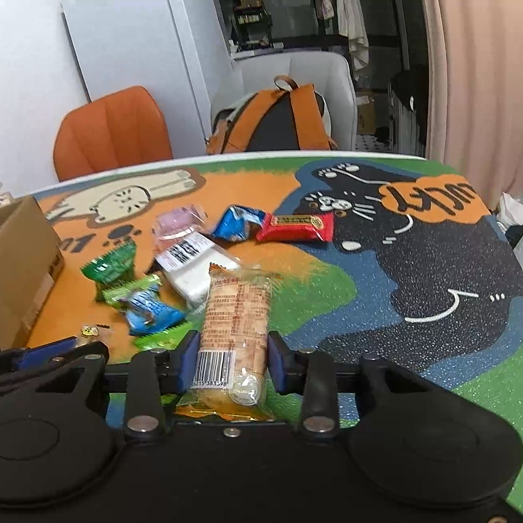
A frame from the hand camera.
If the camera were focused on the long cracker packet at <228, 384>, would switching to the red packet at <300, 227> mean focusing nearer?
No
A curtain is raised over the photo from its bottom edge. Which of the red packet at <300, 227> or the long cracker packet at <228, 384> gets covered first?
The long cracker packet
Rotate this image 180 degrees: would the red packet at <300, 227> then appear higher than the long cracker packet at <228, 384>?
No
